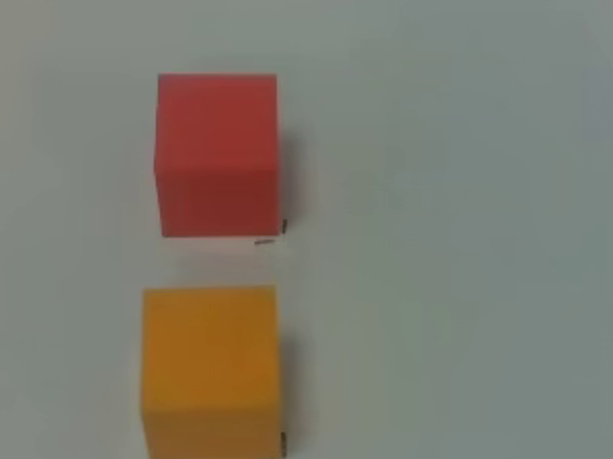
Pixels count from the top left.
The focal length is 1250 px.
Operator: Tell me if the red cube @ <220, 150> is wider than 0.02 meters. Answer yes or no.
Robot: Yes.
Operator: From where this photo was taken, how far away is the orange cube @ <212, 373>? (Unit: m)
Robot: ~0.36 meters.
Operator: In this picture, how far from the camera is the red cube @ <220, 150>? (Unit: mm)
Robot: ~412 millimeters.
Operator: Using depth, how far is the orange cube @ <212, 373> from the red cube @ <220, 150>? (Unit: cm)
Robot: ~8 centimeters.
